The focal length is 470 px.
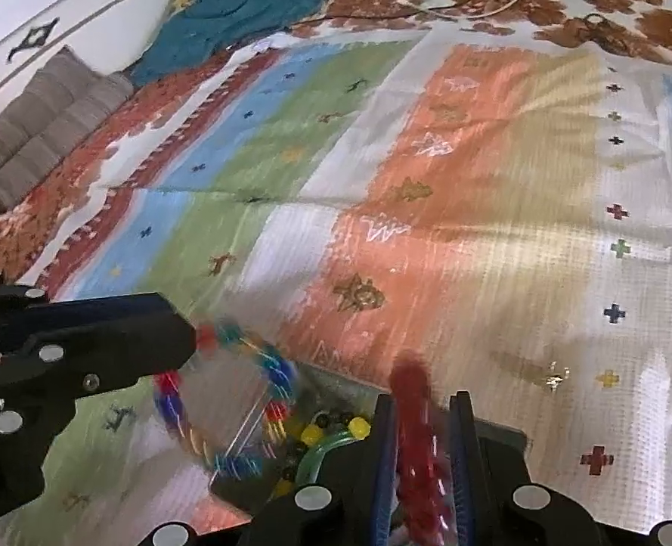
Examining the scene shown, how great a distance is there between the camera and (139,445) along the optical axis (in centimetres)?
30.2

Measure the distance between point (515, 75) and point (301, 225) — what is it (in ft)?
1.147

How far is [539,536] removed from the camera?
0.062m

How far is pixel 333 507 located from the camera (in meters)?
0.073

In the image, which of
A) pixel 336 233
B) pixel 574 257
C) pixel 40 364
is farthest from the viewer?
pixel 336 233

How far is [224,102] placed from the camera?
2.147 ft

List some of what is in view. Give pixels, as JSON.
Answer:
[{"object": "ring", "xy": [240, 403]}, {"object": "blurred red bead bracelet", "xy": [421, 463]}]

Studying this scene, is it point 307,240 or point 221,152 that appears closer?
point 307,240

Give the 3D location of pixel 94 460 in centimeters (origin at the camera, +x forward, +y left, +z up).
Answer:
(30.2, 19.2, -13.6)

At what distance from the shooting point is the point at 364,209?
1.333 ft

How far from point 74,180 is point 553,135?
666mm

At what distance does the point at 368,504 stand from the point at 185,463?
0.248 m

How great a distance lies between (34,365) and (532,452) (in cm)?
25.5

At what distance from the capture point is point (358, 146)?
484 millimetres

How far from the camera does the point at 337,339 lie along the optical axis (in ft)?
1.087

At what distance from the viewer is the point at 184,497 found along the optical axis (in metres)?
0.268

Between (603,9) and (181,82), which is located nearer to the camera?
(603,9)

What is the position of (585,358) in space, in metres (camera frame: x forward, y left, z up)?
(0.270, -0.163, -0.056)
